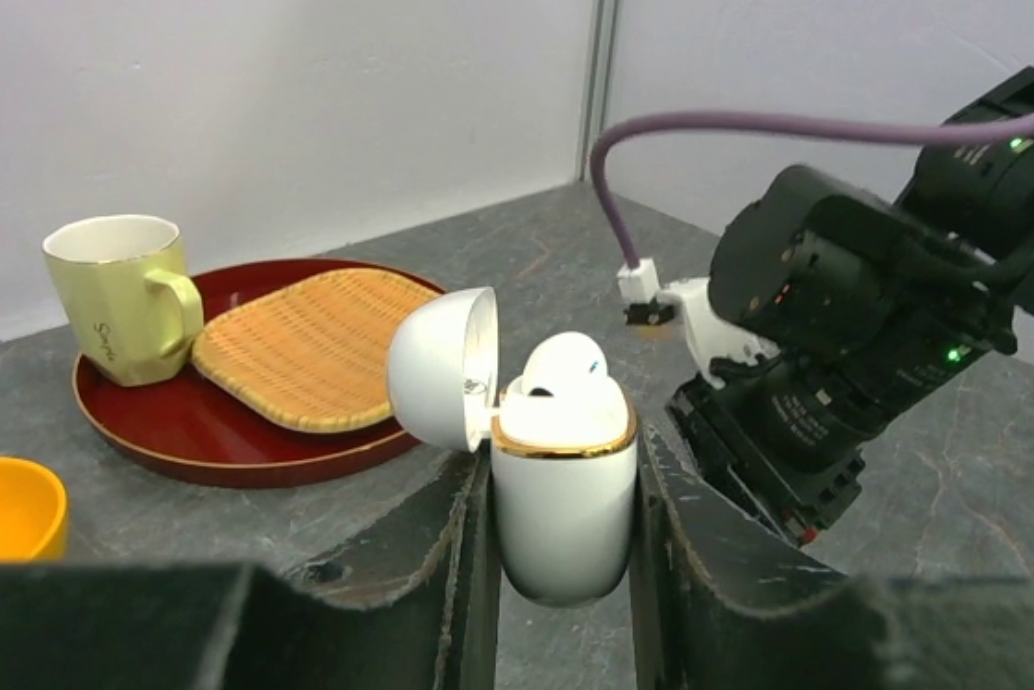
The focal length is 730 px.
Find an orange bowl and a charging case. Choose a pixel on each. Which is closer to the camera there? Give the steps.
Orange bowl: at (19, 491), depth ≈ 39.4 cm
Charging case: at (561, 443), depth ≈ 10.3 cm
Compare the depths: 10.3 < 39.4
Closer to the camera: charging case
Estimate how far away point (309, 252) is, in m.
0.806
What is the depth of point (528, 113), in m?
0.961
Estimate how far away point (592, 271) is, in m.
0.805
